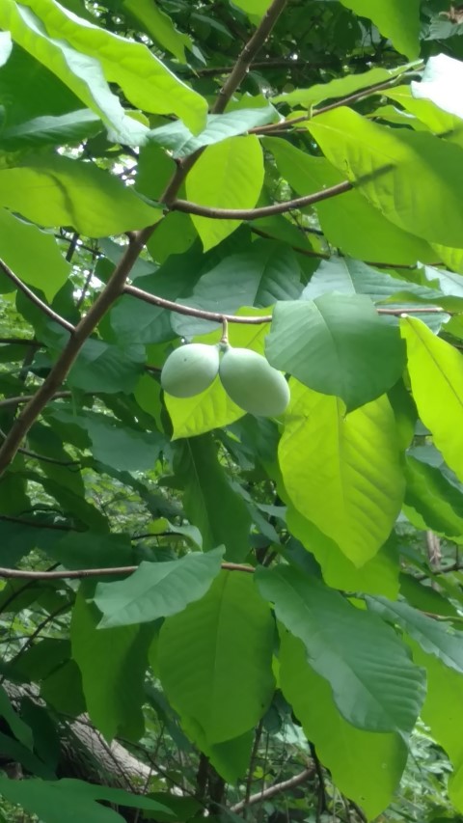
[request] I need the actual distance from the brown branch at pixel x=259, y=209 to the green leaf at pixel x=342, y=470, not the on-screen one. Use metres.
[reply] Best guess: 0.227 metres.
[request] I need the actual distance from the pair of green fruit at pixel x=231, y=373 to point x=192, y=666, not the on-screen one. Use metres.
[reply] Best guess: 0.332 metres.
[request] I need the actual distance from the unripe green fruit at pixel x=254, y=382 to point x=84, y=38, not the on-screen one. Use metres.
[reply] Best guess: 0.283 metres.
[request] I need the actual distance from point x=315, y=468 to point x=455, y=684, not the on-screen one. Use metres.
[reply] Best guess: 0.281 metres.
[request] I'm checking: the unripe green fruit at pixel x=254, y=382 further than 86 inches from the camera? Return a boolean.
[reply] false
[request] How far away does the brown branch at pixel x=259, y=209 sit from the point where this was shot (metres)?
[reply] Looks like 1.009 metres.
